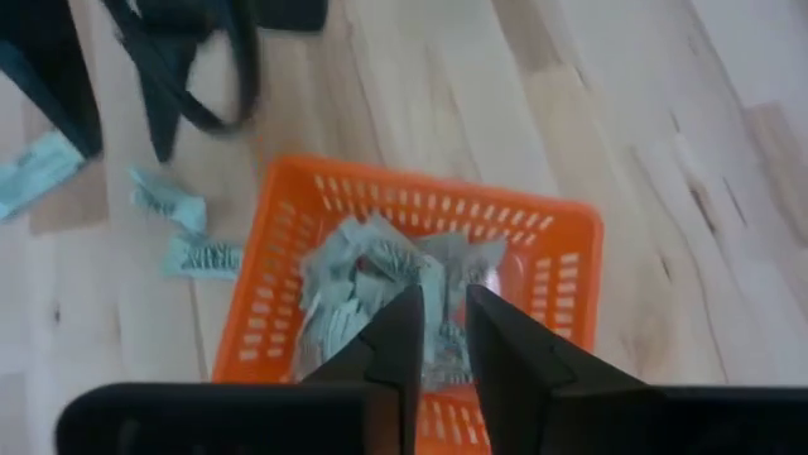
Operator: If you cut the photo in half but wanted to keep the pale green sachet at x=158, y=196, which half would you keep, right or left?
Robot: Left.
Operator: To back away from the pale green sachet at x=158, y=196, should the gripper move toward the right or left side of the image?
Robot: Right.
